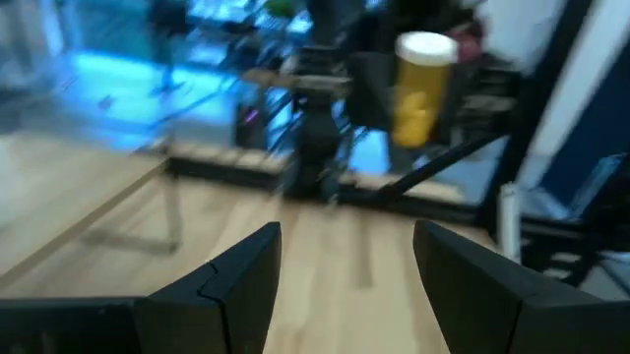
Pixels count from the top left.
If I wanted my jaws lined up with the white cap, how far would I slide sideways?
a: 5 cm left
b: 5 cm right
b

Determine the axial distance between the fingertips and the white cap.
a: 13 cm
b: 8 cm
c: 5 cm
d: 3 cm
b

by how far is the white cap above or below the gripper axis in the wrist cam image
a: 6 cm down
b: 6 cm up
b

